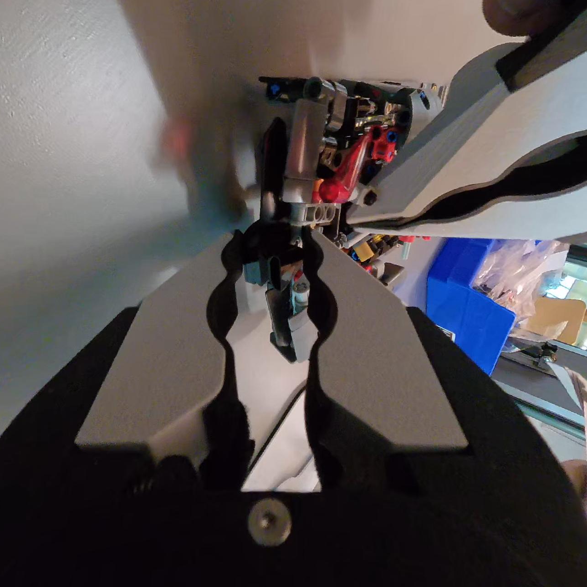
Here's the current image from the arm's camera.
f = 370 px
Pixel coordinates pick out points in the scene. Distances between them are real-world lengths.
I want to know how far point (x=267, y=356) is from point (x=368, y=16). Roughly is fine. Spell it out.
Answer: Seven inches.
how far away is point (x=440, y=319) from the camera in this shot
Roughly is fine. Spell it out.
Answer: Twenty-one inches.
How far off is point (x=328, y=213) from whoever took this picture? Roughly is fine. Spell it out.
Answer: Six inches.
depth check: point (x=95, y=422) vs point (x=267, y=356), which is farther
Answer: Point (x=267, y=356).
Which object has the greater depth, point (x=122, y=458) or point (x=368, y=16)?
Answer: Point (x=368, y=16).
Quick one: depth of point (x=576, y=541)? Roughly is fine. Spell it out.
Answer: Two inches.
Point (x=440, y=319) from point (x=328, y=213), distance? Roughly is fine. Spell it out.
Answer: Eighteen inches.
